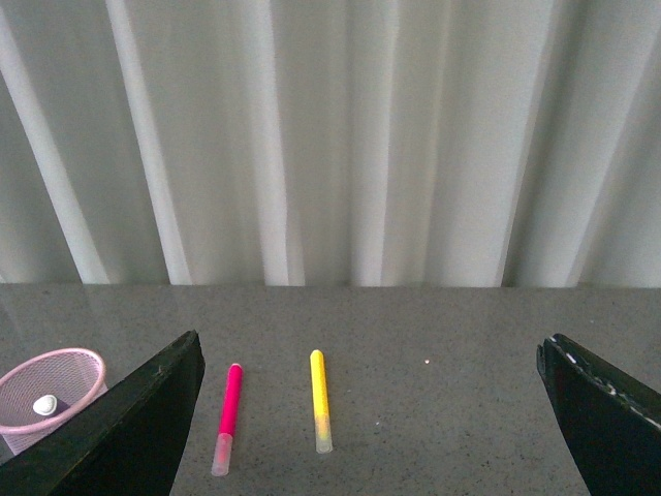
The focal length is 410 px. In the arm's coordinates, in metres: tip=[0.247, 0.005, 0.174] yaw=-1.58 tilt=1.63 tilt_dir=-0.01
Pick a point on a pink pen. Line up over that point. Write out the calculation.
Pink pen: pixel (234, 374)
Where the gripper would land: below the image
Offset right in the image ≈ -0.128 m
Offset up in the image ≈ 0.275 m
Image right, in the arm's axes = (cos(yaw), sin(yaw)) = (cos(-1.58), sin(-1.58)) = (-0.009, -1.000)
Image up, in the arm's axes = (-sin(yaw), cos(yaw)) = (1.000, -0.009)
Move = offset right × image right + offset up × image up = -0.128 × (-0.009, -1.000) + 0.275 × (1.000, -0.009) = (0.276, 0.126) m
Target = tip + move = (0.247, 0.005) + (0.276, 0.126) = (0.523, 0.131) m
Distance to move = √(0.276² + 0.126²) = 0.303 m
Lined up before moving (within 0.02 m)? 0.303 ≥ 0.02, so no
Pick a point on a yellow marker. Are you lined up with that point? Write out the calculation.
Yellow marker: pixel (320, 395)
Where the gripper would land: below the image
Offset right in the image ≈ -0.029 m
Offset up in the image ≈ 0.244 m
Image right, in the arm's axes = (cos(yaw), sin(yaw)) = (cos(-1.58), sin(-1.58)) = (-0.009, -1.000)
Image up, in the arm's axes = (-sin(yaw), cos(yaw)) = (1.000, -0.009)
Move = offset right × image right + offset up × image up = -0.029 × (-0.009, -1.000) + 0.244 × (1.000, -0.009) = (0.244, 0.027) m
Target = tip + move = (0.247, 0.005) + (0.244, 0.027) = (0.491, 0.032) m
Distance to move = √(0.244² + 0.027²) = 0.245 m
Lined up (within 0.02 m)? 0.245 ≥ 0.02, so no
